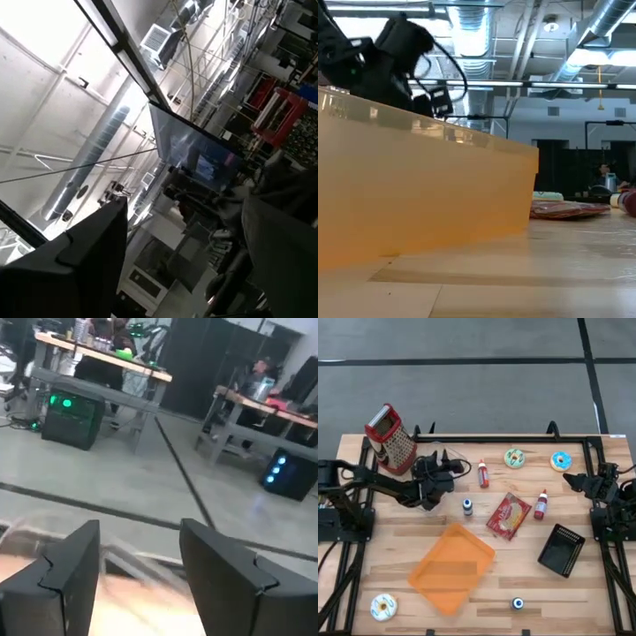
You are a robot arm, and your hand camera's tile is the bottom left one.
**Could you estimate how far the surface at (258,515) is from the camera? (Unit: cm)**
299 cm

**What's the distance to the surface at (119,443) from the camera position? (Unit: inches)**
132 in

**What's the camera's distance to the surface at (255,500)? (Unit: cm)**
330 cm

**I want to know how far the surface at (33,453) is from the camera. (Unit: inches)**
95 in

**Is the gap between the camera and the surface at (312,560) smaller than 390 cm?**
yep

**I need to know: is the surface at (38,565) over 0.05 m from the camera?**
yep

